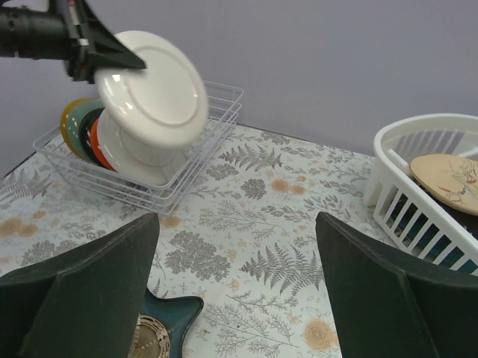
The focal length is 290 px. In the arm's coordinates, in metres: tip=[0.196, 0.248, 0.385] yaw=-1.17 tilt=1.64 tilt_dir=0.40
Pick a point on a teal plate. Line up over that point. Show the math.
Teal plate: at (176, 313)
Spot straight below the gripper: below the image
Gap right in the image ≈ -0.096 m
Gap up in the image ≈ 0.076 m
Image right, in the arm's axes = (cos(yaw), sin(yaw)) = (cos(-1.17), sin(-1.17)) = (0.390, -0.921)
Image up, in the arm's axes = (-sin(yaw), cos(yaw)) = (0.921, 0.390)
Move = gap right * image right + gap up * image up = -0.096 * (0.390, -0.921) + 0.076 * (0.921, 0.390) = (0.033, 0.118) m
Goal = tip + move = (0.196, 0.248) + (0.033, 0.118) = (0.229, 0.366) m
Length of the move = sqrt(0.033^2 + 0.118^2) = 0.123 m
Lined up before moving (within 0.02 m)? 0.123 >= 0.02, so no
